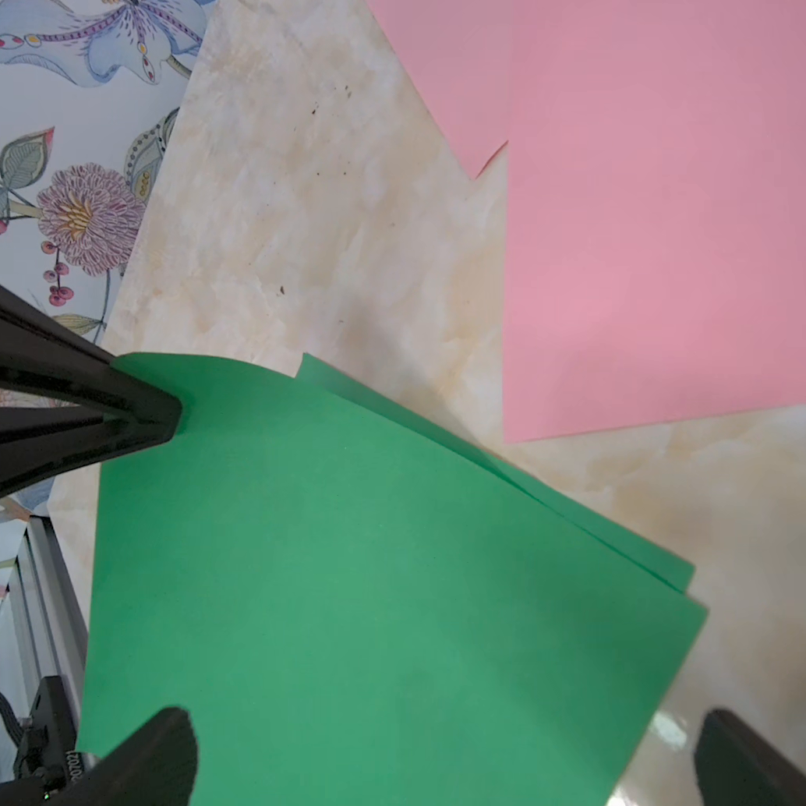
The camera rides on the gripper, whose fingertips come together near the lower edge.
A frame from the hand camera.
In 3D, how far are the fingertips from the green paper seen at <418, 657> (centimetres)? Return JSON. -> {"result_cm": 6.6}
